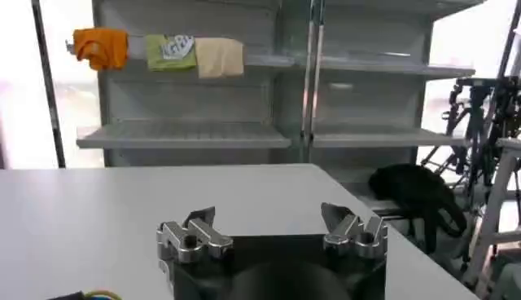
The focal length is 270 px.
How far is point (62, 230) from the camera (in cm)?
37.2
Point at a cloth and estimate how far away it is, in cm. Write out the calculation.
Location: (100, 43)
Edge pixels: (74, 50), (126, 47)
Span in pixels = √((126 − 74)² + (50 − 47)²) = 52 px
True span ≈ 18.7 cm
Distance = focal length × true span / span in pixels = 270 × 18.7 / 52 = 97.1 cm
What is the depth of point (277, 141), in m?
1.251
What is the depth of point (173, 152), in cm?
152.0
